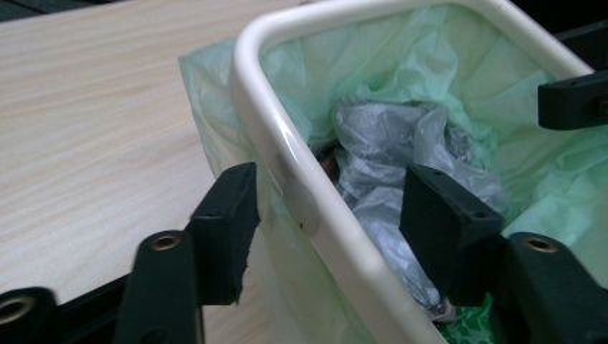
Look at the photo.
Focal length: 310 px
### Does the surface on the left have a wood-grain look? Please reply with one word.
Yes

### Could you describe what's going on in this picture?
Black gripper fingers are positioned around one side of a cream-colored rim that holds a pale green plastic bag open. Inside the bag there is a crumpled grey plastic bag. Part of a light wood-look surface shows on the left.

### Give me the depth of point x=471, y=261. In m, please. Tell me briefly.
The depth of point x=471, y=261 is 0.072 m.

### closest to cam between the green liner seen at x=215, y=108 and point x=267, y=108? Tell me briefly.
Of the green liner seen at x=215, y=108 and point x=267, y=108, nearest the camera position is point x=267, y=108.

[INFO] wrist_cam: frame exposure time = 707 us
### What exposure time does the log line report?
The log line reports an exposure time of 707 us.

